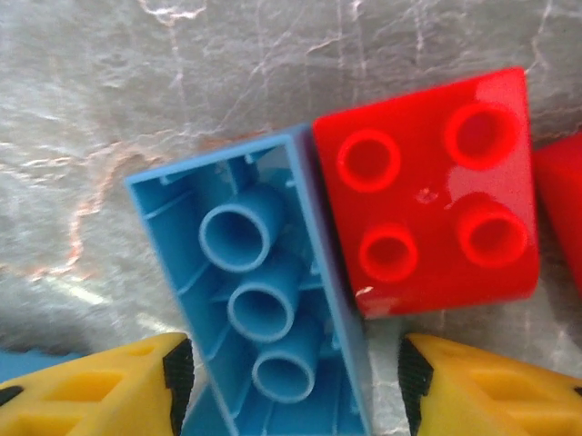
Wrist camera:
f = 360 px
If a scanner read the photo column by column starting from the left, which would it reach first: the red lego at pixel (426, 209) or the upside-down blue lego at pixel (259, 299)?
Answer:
the upside-down blue lego
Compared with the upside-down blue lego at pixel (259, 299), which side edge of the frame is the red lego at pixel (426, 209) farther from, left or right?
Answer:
left
